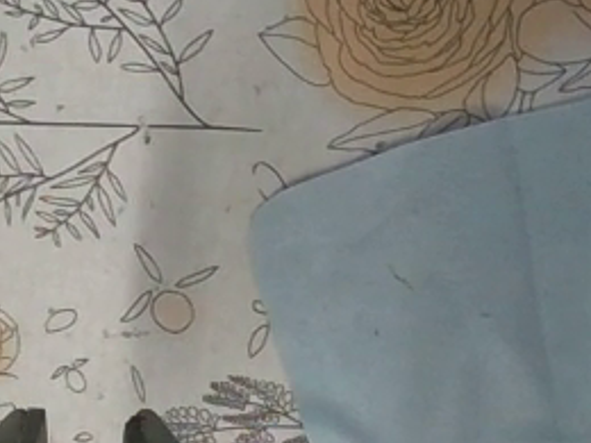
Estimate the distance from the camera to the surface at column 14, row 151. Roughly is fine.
about 21 centimeters

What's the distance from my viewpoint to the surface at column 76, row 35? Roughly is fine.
about 20 centimeters

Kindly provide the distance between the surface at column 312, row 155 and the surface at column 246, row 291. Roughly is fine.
about 3 centimeters

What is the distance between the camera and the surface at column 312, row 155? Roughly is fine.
about 20 centimeters

